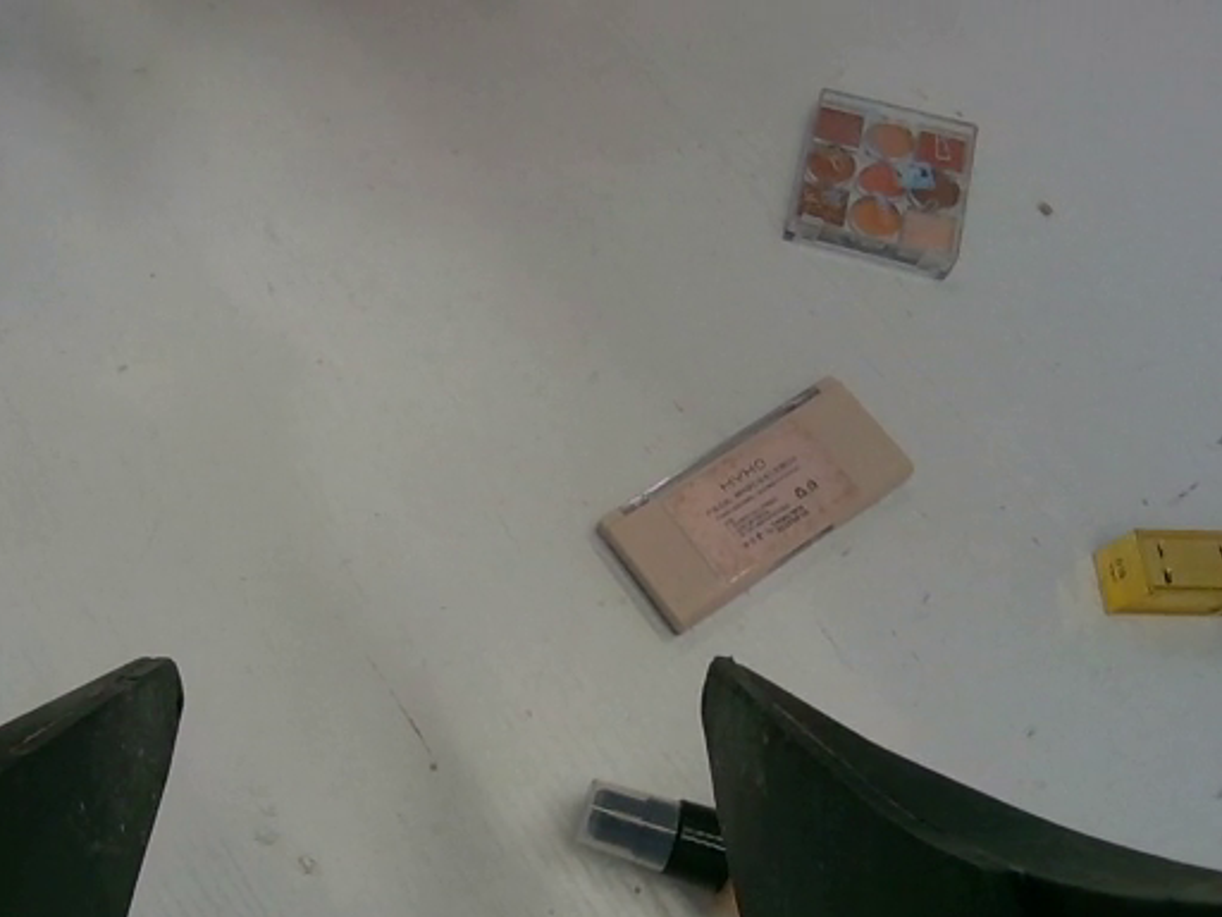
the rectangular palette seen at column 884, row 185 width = 2.6 inches
